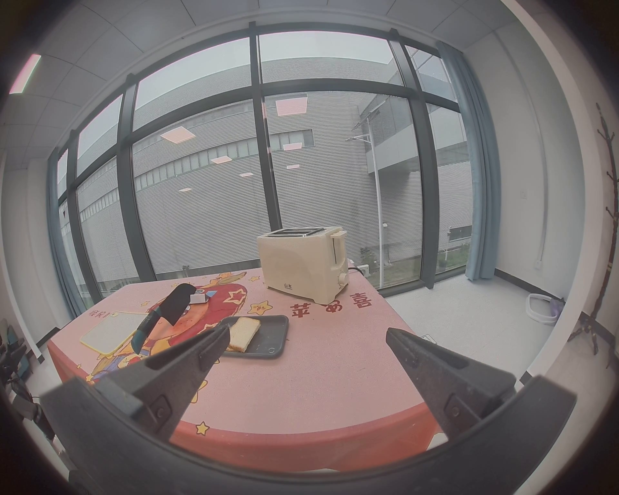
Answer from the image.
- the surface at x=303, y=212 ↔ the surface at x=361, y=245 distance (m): 0.59
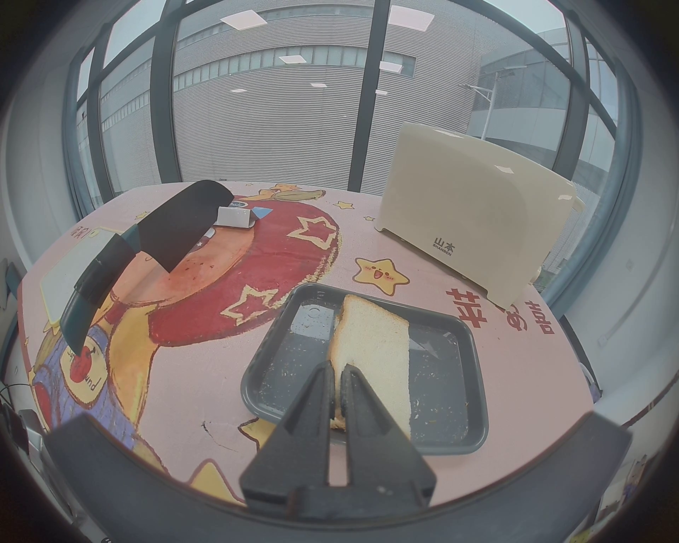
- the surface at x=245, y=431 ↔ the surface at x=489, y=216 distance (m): 0.28
